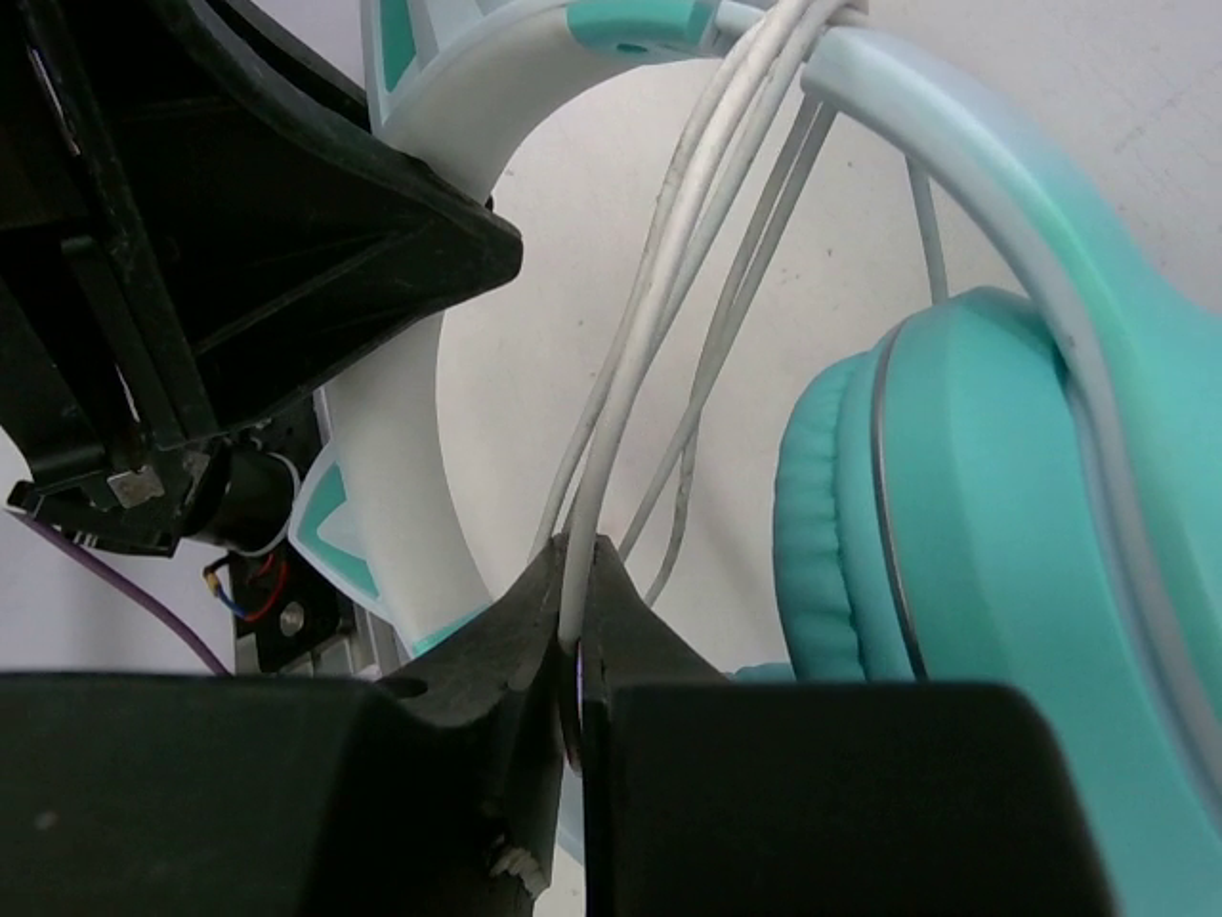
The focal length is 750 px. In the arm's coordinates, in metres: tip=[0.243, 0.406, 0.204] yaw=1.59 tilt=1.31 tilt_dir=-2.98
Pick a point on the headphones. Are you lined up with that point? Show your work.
Headphones: at (1070, 574)
Spot straight below the gripper: (809, 666)
Gap right in the picture: about 0.081 m
Gap up in the picture: about -0.022 m (measured parallel to the ground, though from here the point appears above the landing spot)
Picture right, in the arm's axes = (cos(yaw), sin(yaw)) = (cos(1.59), sin(1.59)) = (-0.019, 1.000)
Picture up, in the arm's axes = (-sin(yaw), cos(yaw)) = (-1.000, -0.019)
Move = gap right * picture right + gap up * picture up = 0.081 * (-0.019, 1.000) + (-0.022) * (-1.000, -0.019) = (0.020, 0.081) m
New position = tip + move = (0.243, 0.406) + (0.020, 0.081) = (0.263, 0.487) m
Distance to move = sqrt(0.020^2 + 0.081^2) = 0.083 m
Lined up (within 0.02 m)? 0.083 >= 0.02, so no
